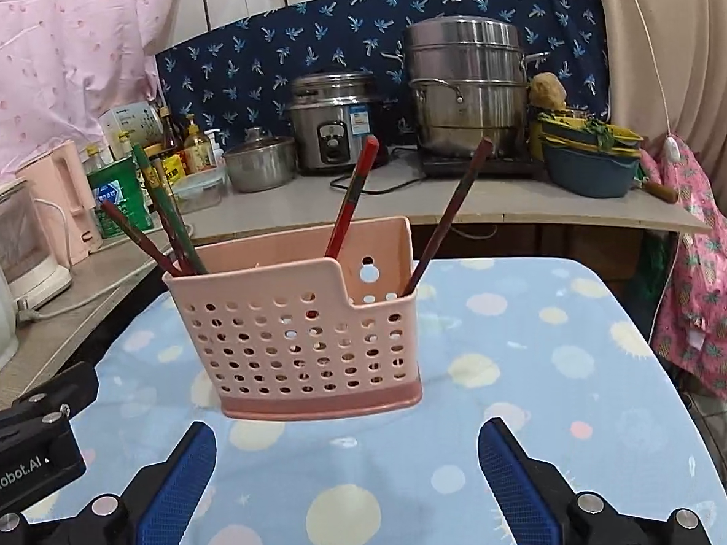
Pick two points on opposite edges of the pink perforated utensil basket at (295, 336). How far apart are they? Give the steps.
True size ≈ 16.1 cm
Opposite edges: (283, 231), (310, 419)
Size in pixels = sqrt((310 - 283)^2 + (419 - 231)^2) = 190 px
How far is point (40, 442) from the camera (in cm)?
7.8
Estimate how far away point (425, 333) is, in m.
0.396
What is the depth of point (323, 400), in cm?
31.6
